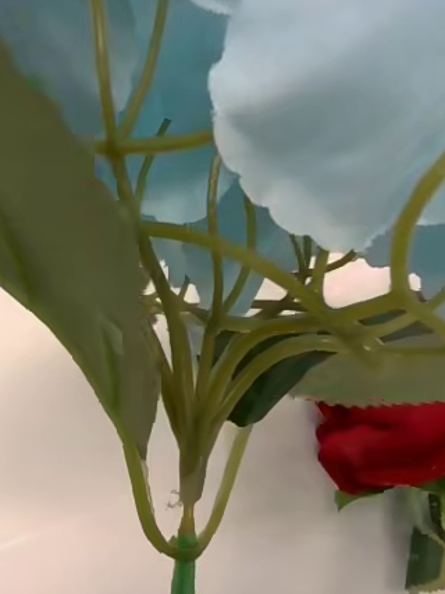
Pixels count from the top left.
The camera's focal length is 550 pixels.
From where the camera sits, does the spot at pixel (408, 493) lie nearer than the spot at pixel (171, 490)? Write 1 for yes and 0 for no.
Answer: 0
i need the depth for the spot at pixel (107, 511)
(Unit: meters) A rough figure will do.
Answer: It's roughly 0.24 metres from the lens.
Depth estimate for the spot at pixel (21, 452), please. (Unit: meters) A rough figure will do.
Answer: Approximately 0.24 metres.
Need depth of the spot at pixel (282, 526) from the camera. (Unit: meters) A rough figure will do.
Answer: 0.27 metres from the camera.
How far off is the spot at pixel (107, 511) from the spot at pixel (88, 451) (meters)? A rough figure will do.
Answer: My estimate is 0.03 metres.
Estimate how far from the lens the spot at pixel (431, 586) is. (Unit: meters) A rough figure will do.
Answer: The spot at pixel (431, 586) sits about 0.26 metres away.
